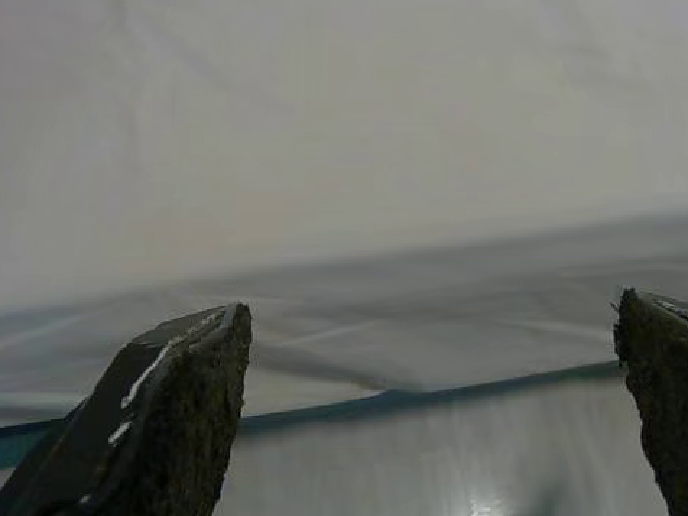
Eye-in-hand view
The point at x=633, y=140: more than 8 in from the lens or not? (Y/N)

Y.

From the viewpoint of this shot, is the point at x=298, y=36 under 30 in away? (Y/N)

Y.

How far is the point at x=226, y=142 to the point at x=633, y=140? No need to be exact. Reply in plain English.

Roughly 11 in.

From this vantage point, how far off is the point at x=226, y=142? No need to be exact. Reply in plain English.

Its depth is about 15 in.

